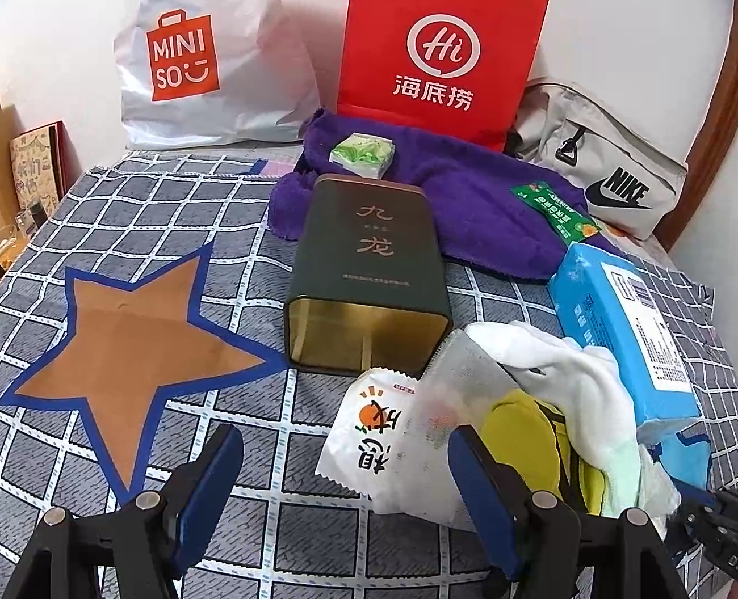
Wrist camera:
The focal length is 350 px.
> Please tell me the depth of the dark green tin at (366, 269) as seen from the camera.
I'd say 0.167 metres.
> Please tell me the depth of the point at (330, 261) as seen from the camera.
I'd say 0.168 metres.
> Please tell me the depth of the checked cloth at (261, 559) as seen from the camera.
I'd say 0.120 metres.
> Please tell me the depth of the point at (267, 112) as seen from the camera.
I'd say 0.343 metres.
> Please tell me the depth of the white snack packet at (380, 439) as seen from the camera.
I'd say 0.138 metres.
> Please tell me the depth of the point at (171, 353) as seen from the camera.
I'd say 0.182 metres.
